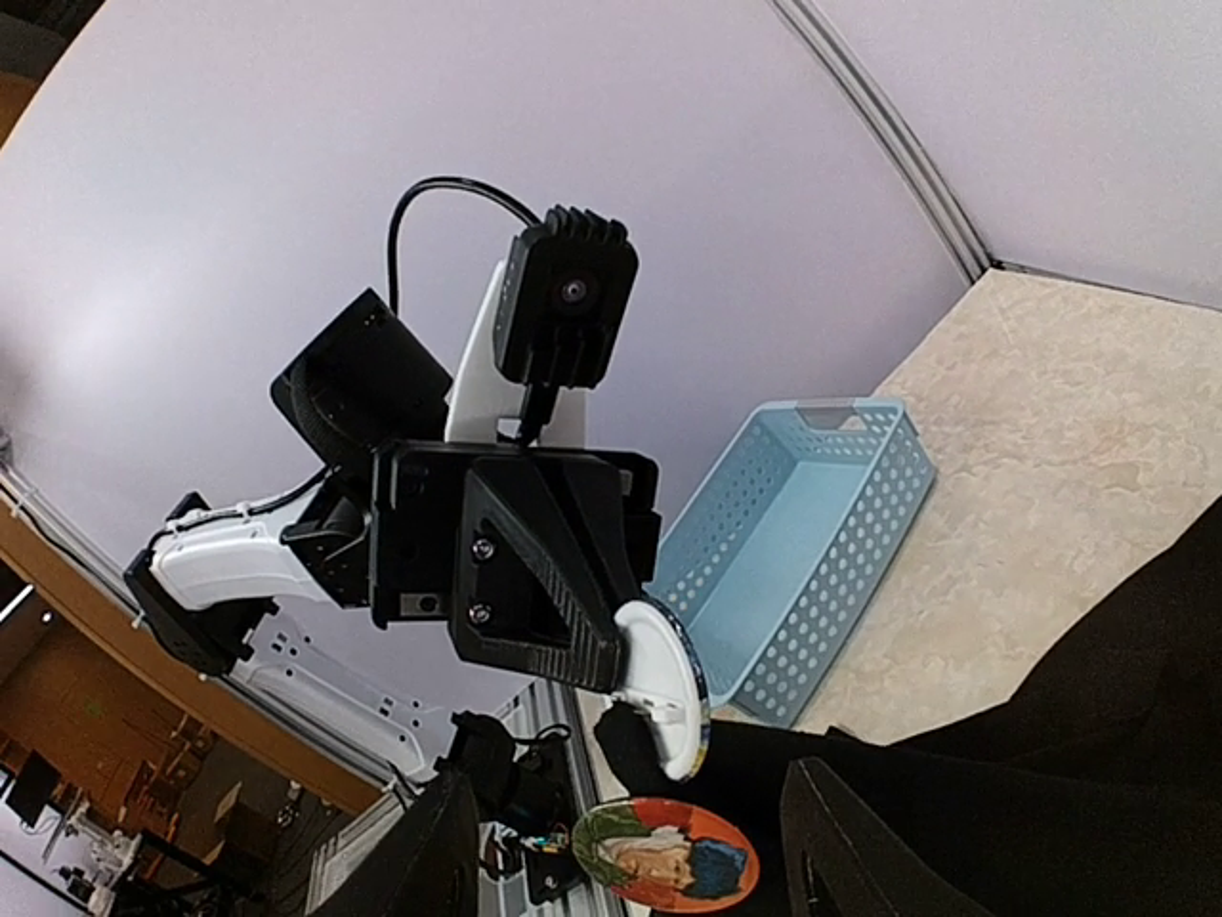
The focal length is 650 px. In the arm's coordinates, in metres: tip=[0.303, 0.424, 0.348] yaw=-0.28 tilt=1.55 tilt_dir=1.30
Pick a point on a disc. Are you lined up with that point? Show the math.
Disc: pixel (669, 854)
Where the gripper would land if lowered straight down: below the picture
Gap right in the picture ≈ -0.019 m
Gap up in the picture ≈ 0.013 m
Picture right, in the arm's axes = (cos(yaw), sin(yaw)) = (cos(-0.28), sin(-0.28)) = (0.961, -0.276)
Picture up, in the arm's axes = (-sin(yaw), cos(yaw)) = (0.276, 0.961)
Move = gap right * picture right + gap up * picture up = -0.019 * (0.961, -0.276) + 0.013 * (0.276, 0.961) = (-0.015, 0.018) m
Goal = tip + move = (0.303, 0.424) + (-0.015, 0.018) = (0.288, 0.442) m
Length of the move = sqrt((-0.015)^2 + 0.018^2) = 0.023 m
Lined up (within 0.02 m)? 0.023 >= 0.02, so no
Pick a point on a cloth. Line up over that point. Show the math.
Cloth: pixel (1114, 768)
Where the gripper would land if lowered straight down: below the picture
Gap right in the picture ≈ 0.102 m
Gap up in the picture ≈ 0.092 m
Picture right, in the arm's axes = (cos(yaw), sin(yaw)) = (cos(-0.28), sin(-0.28)) = (0.961, -0.276)
Picture up, in the arm's axes = (-sin(yaw), cos(yaw)) = (0.276, 0.961)
Move = gap right * picture right + gap up * picture up = 0.102 * (0.961, -0.276) + 0.092 * (0.276, 0.961) = (0.123, 0.060) m
Goal = tip + move = (0.303, 0.424) + (0.123, 0.060) = (0.426, 0.484) m
Length of the move = sqrt(0.123^2 + 0.060^2) = 0.137 m
Already lined up (within 0.02 m)? 0.137 >= 0.02, so no
